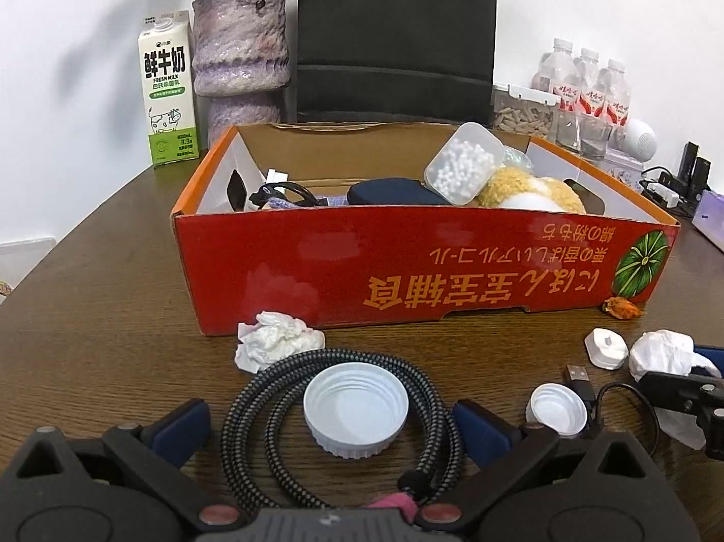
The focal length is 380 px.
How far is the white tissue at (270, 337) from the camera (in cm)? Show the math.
True size: about 3.4 cm
Edges: (236, 350), (306, 325)
Size in the image = sqrt((306 - 236)^2 + (350 - 325)^2) = 74 px
Depth = focal length * true size / size in the image = 380 * 3.4 / 74 = 17.5 cm
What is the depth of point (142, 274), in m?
0.251
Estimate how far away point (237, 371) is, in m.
0.179
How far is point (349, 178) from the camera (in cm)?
37.6
